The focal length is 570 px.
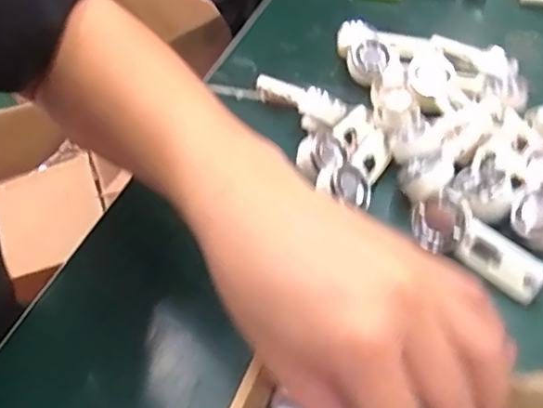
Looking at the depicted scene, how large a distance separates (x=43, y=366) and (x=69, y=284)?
56 mm

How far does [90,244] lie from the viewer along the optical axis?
41.8cm

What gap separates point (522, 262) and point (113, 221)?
0.940ft

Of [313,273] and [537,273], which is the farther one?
[537,273]

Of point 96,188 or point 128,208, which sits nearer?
point 128,208

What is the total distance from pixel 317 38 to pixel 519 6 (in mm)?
234

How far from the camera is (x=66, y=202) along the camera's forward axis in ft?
2.982

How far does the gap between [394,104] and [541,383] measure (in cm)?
26.8

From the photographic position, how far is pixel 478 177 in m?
0.400

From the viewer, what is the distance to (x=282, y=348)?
255 millimetres

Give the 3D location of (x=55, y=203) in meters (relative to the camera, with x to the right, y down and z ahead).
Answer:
(-0.335, -0.002, 0.911)

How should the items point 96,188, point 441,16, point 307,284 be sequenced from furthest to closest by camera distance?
point 96,188 > point 441,16 > point 307,284

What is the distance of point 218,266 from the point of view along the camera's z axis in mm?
266

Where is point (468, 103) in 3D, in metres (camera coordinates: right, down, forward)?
(0.166, -0.084, 0.468)

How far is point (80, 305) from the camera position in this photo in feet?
1.313

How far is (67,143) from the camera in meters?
0.926

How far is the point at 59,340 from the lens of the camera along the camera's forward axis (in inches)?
15.20

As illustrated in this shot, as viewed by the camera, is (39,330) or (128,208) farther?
(128,208)

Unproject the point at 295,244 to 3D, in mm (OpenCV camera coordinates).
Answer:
(11, 18, 253)

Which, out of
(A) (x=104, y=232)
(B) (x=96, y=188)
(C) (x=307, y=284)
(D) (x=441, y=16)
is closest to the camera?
(C) (x=307, y=284)

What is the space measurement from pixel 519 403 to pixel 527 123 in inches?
10.29

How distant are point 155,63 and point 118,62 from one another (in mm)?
22

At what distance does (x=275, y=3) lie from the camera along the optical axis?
0.658 m
